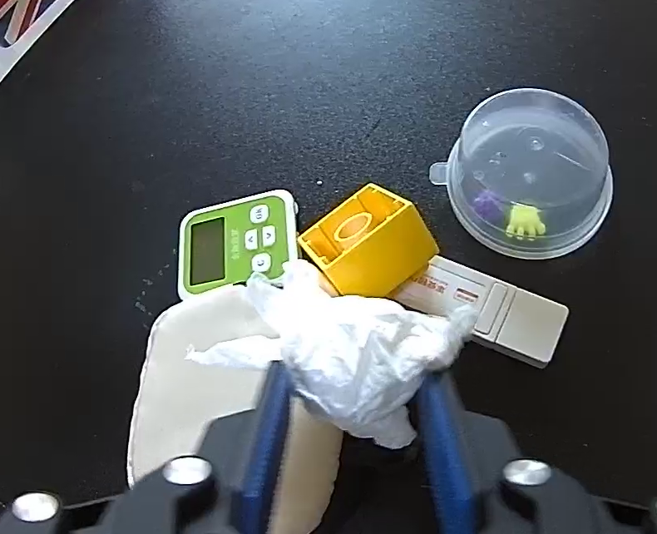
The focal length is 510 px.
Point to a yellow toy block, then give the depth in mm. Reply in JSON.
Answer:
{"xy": [370, 240], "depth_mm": 142}

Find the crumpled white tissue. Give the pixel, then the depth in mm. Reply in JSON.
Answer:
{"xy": [362, 357], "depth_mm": 114}

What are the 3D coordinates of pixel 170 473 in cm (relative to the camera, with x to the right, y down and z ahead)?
(-2.7, 3.5, 7.9)

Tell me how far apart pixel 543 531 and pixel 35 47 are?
0.410 metres

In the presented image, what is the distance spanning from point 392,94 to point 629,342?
0.134m

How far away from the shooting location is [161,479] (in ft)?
0.255

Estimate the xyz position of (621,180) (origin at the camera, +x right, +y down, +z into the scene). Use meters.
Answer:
(0.107, -0.031, 0.163)

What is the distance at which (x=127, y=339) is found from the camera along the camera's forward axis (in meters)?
0.189

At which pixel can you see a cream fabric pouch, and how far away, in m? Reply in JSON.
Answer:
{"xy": [195, 378], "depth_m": 0.155}

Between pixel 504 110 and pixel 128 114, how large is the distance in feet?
0.611

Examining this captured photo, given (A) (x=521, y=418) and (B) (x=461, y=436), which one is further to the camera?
(A) (x=521, y=418)

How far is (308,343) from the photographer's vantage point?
120 mm

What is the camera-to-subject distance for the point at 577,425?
13.7cm

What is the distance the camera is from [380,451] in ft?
0.490

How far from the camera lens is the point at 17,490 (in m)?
0.174

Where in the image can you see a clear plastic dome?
(528, 186)

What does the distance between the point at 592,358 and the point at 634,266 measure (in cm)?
3.6

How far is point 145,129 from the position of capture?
0.771 ft

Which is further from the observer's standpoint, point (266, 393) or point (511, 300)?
point (511, 300)

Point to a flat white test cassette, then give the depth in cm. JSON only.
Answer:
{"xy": [507, 315], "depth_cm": 14.7}

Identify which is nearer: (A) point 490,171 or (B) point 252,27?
(A) point 490,171

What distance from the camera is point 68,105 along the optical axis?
26.5 centimetres

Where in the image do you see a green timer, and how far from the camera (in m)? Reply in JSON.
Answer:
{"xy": [237, 240], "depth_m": 0.184}
